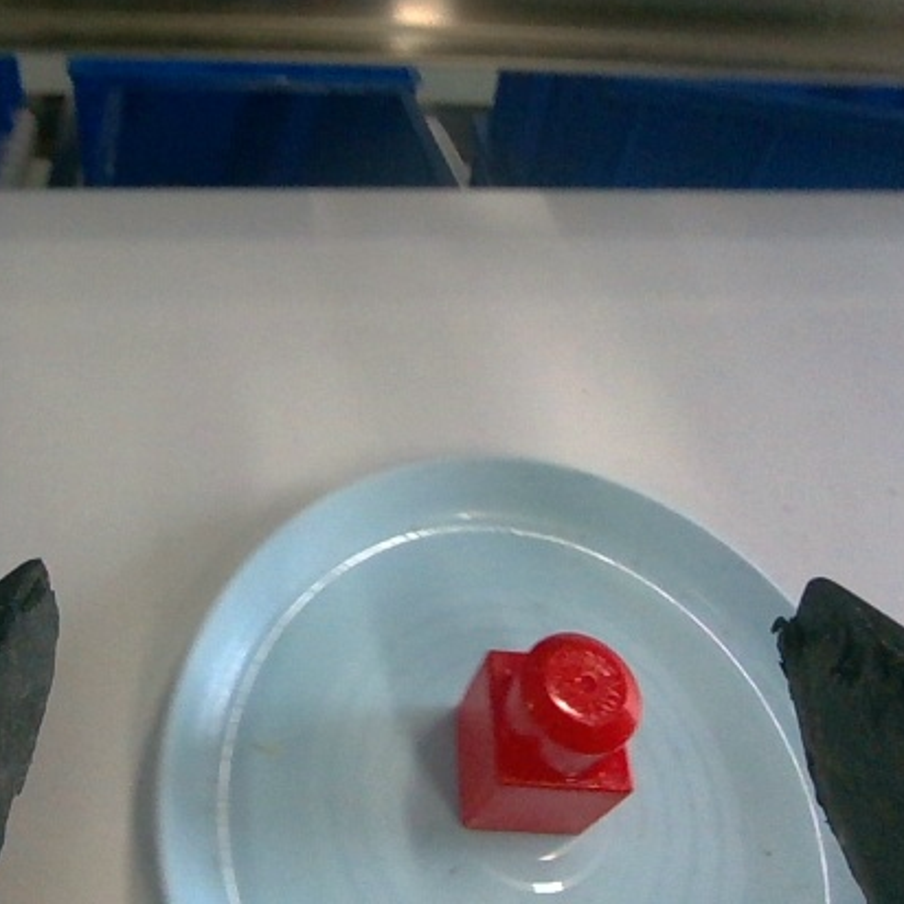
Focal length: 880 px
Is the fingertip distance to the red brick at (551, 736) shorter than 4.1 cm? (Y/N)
N.
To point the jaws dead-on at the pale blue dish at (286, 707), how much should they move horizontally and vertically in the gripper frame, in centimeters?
Left by 2.5 cm, then down by 11.5 cm.
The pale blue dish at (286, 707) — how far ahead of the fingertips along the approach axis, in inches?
3.2 in.
